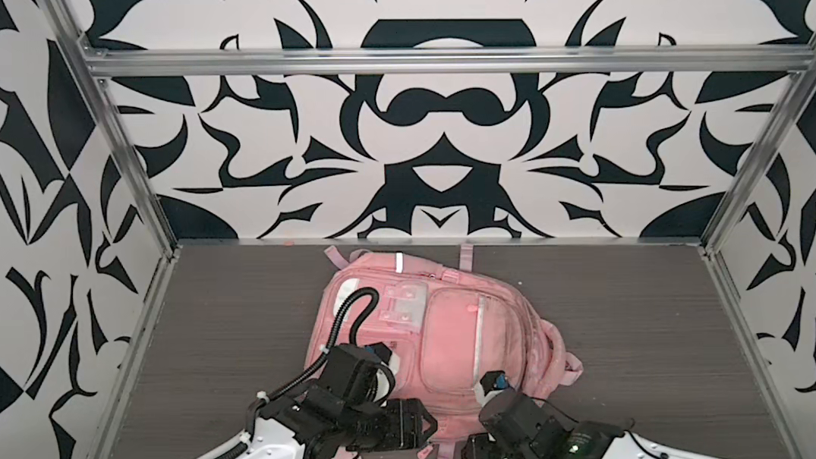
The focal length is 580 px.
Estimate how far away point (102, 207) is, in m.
1.047
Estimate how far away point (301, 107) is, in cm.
104.4
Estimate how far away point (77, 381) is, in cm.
96.7
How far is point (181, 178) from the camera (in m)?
1.147
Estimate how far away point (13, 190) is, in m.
0.805
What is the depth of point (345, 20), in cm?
92.6
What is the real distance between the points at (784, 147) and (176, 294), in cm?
121.4
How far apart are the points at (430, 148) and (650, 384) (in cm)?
59.8
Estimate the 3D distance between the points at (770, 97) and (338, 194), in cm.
81.9
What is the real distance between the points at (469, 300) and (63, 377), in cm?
69.3
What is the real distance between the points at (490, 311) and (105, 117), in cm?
77.0
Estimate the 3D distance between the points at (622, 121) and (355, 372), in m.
0.732
